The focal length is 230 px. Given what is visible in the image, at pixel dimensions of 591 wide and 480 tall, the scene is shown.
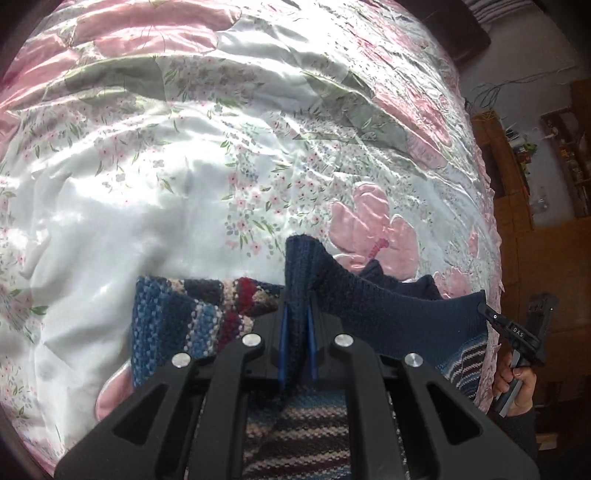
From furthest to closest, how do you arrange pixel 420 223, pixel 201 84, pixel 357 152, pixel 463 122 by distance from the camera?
pixel 463 122 → pixel 420 223 → pixel 357 152 → pixel 201 84

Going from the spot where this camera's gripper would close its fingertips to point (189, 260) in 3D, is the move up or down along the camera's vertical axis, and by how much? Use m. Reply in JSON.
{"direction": "up", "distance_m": 0.024}

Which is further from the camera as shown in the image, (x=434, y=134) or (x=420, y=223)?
(x=434, y=134)

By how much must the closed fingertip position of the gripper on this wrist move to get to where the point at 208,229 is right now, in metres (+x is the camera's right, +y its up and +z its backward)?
(-0.057, 0.044, -0.009)

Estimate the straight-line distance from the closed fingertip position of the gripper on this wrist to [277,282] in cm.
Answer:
3.6

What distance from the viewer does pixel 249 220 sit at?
0.530ft

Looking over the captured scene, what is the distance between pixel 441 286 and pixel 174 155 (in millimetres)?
399

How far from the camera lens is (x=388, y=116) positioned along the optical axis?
266 millimetres

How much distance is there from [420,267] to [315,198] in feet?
0.65

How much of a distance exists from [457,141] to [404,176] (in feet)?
1.44

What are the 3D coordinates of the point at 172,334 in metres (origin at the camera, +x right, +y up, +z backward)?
(-0.062, -0.046, -0.094)

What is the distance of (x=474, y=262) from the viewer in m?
0.41

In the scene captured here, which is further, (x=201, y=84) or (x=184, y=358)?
(x=201, y=84)

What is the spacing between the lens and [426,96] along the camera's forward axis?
460mm

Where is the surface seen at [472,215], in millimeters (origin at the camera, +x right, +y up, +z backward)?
(440, 70, -439)

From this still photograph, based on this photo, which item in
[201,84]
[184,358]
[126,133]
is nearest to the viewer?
[184,358]

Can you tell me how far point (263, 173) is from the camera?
17.8cm

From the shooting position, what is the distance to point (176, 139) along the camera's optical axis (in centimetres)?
13.1

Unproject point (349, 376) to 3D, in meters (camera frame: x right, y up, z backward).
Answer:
(0.017, -0.042, -0.062)

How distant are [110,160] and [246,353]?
13.8 cm

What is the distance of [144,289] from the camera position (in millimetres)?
92

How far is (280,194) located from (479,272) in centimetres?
52.8

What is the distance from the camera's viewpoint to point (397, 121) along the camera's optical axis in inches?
11.14

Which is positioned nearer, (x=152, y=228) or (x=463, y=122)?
(x=152, y=228)

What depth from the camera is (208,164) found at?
145 mm

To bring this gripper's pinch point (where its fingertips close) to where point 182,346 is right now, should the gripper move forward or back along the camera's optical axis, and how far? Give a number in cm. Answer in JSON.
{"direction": "back", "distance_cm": 3.4}

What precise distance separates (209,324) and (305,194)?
0.14 meters
